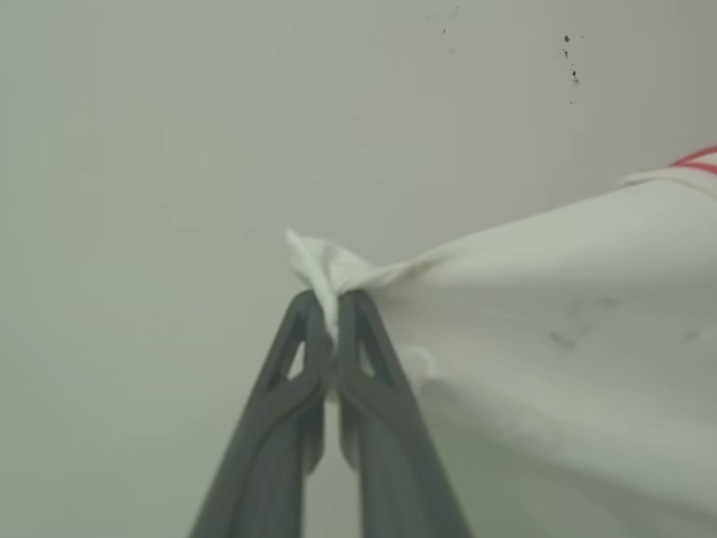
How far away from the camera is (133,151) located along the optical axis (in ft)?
1.36

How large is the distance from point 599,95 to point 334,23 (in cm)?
21.4

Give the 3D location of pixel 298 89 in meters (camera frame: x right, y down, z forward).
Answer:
(-0.046, -0.139, 0.426)

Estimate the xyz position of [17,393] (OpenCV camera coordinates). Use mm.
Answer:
(-269, 98, 424)

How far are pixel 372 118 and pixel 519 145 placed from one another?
0.394 ft

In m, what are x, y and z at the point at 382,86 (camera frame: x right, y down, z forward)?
(0.019, -0.144, 0.434)

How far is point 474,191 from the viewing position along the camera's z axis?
1.462 feet

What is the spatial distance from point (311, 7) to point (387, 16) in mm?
59

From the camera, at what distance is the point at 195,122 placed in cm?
41.7

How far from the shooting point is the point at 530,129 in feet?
1.45

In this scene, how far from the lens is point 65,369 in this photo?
428mm

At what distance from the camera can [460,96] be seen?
1.442 ft

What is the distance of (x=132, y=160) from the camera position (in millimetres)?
414

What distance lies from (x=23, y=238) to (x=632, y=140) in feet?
1.53

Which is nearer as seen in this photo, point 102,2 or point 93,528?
point 102,2

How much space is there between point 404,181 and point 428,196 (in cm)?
2.3

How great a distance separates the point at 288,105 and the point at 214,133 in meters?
0.06

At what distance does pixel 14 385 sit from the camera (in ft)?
1.39

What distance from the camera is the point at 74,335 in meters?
0.43
